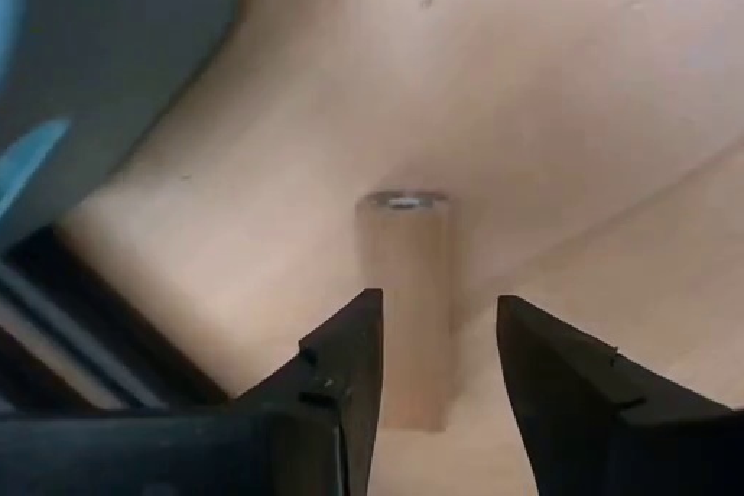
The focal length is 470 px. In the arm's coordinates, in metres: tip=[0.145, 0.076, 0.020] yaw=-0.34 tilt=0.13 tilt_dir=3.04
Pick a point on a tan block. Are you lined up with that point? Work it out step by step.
Tan block: pixel (408, 315)
Spot straight below the gripper: (451, 276)
Error right in the picture ~ -0.012 m
Error up in the picture ~ -0.013 m
Picture right, in the arm's axes = (cos(yaw), sin(yaw)) = (cos(-0.34), sin(-0.34)) = (0.943, -0.333)
Picture up, in the arm's axes = (-sin(yaw), cos(yaw)) = (0.333, 0.943)
Move = error right * picture right + error up * picture up = -0.012 * (0.943, -0.333) + (-0.013) * (0.333, 0.943) = (-0.016, -0.008) m
New position = tip + move = (0.145, 0.076) + (-0.016, -0.008) = (0.129, 0.068) m
Distance to move = sqrt((-0.016)**2 + (-0.008)**2) = 0.018 m
Lined up (within 0.02 m)? 0.018 < 0.02, so yes
